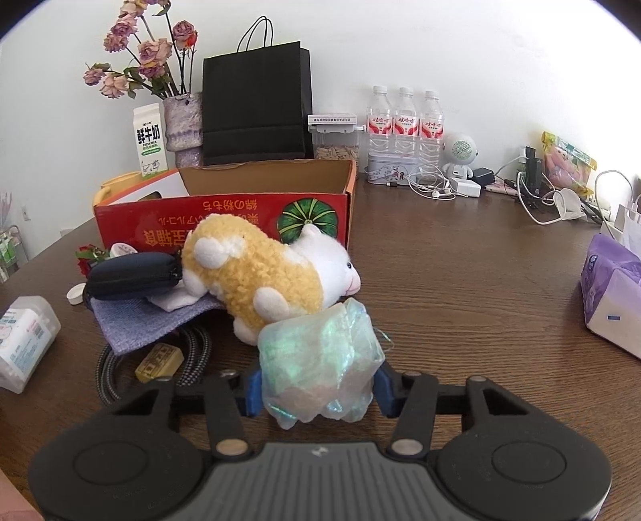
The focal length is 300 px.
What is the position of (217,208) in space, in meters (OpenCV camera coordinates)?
(-0.105, -0.082, 0.280)

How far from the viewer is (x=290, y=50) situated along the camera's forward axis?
481 mm

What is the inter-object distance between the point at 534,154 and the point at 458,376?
74.0 centimetres

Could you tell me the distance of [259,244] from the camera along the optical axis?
18.3 centimetres

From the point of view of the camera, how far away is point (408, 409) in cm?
7.2

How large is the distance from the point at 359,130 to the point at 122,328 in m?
0.57

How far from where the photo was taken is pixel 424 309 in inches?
9.30

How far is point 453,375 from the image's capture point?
0.576 feet

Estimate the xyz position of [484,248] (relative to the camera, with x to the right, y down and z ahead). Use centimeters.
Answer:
(20.9, -5.2, 33.9)

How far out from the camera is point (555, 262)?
0.31m

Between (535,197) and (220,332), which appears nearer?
(220,332)

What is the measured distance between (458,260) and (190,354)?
0.926 feet

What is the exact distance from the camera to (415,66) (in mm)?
543

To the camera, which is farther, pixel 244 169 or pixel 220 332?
pixel 244 169

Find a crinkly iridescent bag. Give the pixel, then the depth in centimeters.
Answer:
[317, 361], 11.3 centimeters

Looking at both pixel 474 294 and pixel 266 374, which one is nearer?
pixel 266 374

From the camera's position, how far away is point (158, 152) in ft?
1.99

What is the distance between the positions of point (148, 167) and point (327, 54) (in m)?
0.53

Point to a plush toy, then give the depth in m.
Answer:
[265, 277], 0.170 m

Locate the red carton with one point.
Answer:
(230,203)
